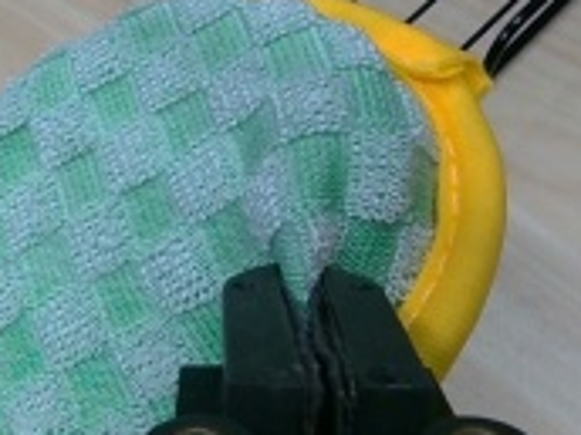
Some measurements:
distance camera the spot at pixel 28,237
0.120 meters.
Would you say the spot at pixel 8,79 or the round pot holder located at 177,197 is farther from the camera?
The spot at pixel 8,79.
